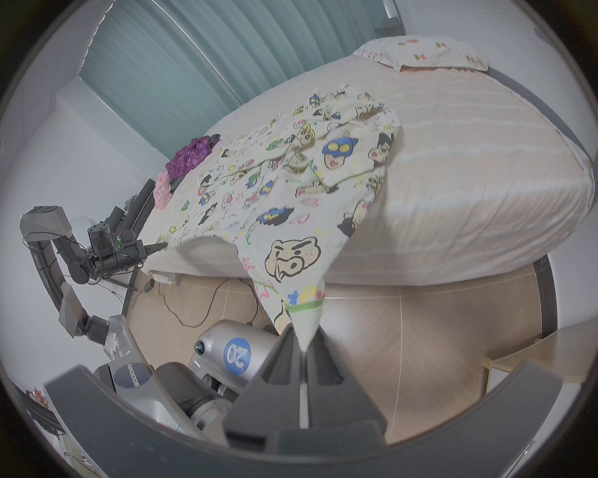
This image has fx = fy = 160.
Measured from the camera, the surface at 223,180 is 382mm away.
Measured from the camera, the surface at 191,318 is 843mm away.
Measured from the camera, the surface at 195,277 is 997mm away.
Measured from the camera, the surface at 231,162 is 425mm away.
Measured from the camera, the surface at 215,100 is 1304mm away.
Measured from the camera, the surface at 163,232 is 496mm away.
